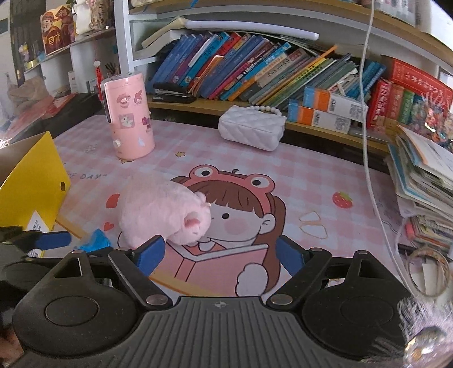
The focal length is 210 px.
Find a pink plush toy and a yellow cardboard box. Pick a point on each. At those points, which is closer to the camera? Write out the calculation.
Pink plush toy: at (155, 205), depth ≈ 20.6 cm
Yellow cardboard box: at (41, 166), depth ≈ 24.1 cm
Depths: 20.6 < 24.1
Closer to the camera: pink plush toy
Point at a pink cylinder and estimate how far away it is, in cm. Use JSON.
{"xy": [123, 92], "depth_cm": 30.8}
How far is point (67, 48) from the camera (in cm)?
59.0
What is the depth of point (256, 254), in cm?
23.5
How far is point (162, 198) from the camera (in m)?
0.21
